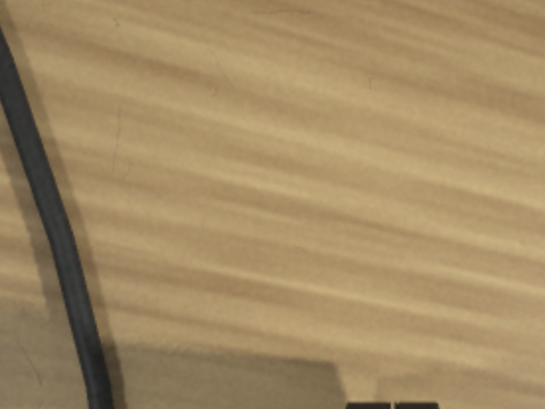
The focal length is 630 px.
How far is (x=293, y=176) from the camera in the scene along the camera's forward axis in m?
0.148

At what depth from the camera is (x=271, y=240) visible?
147 mm

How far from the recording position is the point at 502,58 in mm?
151

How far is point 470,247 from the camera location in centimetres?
14.7

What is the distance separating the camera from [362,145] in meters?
0.149

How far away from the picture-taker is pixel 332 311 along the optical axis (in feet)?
0.479

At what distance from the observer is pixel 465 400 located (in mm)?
145
